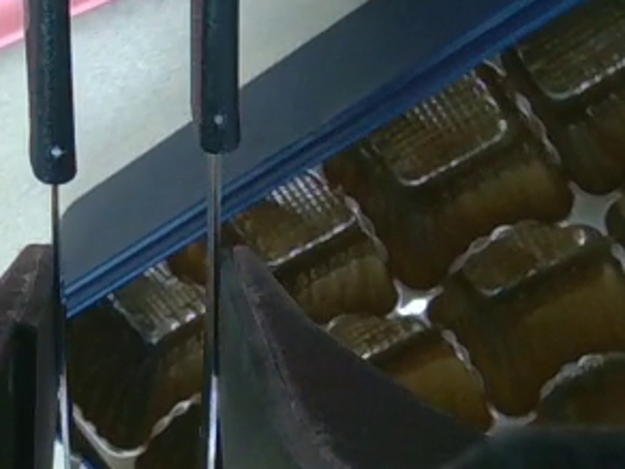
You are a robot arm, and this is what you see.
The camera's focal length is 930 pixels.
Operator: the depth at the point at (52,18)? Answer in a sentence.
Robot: I'd estimate 123 mm.
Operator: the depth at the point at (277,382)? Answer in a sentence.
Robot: I'd estimate 91 mm.
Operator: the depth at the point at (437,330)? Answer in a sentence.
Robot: I'd estimate 231 mm.
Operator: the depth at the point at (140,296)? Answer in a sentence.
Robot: I'd estimate 253 mm.
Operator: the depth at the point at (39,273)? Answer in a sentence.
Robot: I'd estimate 122 mm.
